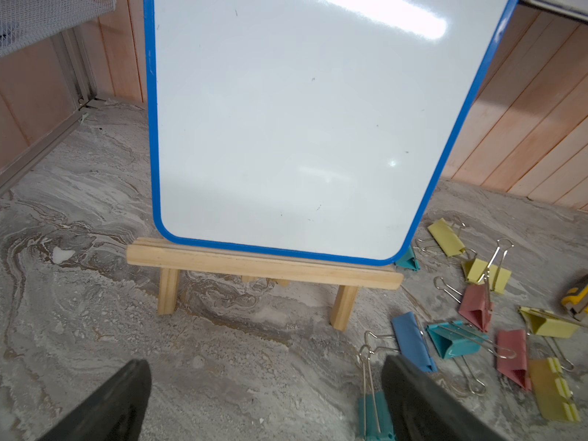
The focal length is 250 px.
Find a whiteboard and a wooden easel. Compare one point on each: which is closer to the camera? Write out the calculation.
Whiteboard: pixel (310, 101), depth ≈ 16.0 cm
Wooden easel: pixel (158, 253), depth ≈ 18.4 cm
Depths: 16.0 < 18.4
Answer: whiteboard
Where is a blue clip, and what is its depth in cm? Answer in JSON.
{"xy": [452, 339], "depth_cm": 26.3}
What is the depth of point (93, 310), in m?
0.228
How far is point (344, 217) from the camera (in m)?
0.197
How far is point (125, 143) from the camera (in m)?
0.376
